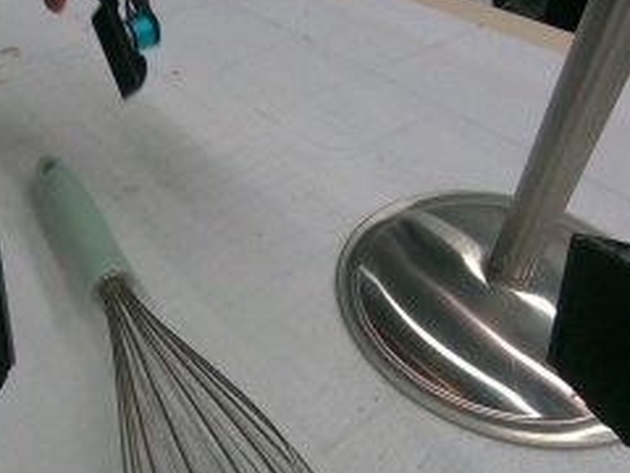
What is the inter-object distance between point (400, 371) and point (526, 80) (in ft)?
0.92

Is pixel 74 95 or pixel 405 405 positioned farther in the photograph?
pixel 74 95

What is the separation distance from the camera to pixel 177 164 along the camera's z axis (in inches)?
13.33

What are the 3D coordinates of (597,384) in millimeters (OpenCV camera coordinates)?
(41, 22, 92)

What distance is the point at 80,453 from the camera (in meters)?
0.20

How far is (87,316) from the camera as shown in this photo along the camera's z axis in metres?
0.25

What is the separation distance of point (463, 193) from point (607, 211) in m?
0.07

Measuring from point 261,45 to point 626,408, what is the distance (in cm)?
42.8

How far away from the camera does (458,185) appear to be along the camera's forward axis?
0.33m

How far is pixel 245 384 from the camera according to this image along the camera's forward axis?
0.23 metres

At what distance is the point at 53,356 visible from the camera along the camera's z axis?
9.08 inches

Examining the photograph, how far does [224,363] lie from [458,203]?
155 mm

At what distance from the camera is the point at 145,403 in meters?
0.22

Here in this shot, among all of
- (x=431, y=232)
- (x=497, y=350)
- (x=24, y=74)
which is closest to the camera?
(x=497, y=350)

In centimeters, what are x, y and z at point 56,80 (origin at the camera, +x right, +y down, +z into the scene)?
(-19.9, -12.1, 41.3)

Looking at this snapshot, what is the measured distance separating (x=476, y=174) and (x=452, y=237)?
0.222 feet

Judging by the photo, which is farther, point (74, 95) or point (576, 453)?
point (74, 95)

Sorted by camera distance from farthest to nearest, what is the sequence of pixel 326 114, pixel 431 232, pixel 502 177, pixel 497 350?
pixel 326 114 > pixel 502 177 > pixel 431 232 > pixel 497 350

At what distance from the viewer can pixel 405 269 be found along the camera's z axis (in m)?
0.28

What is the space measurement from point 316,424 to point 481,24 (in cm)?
40.1

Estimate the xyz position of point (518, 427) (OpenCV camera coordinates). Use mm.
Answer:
(72, 69, 221)

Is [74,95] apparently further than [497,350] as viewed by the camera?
Yes

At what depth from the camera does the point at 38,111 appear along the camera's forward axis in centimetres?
37.7
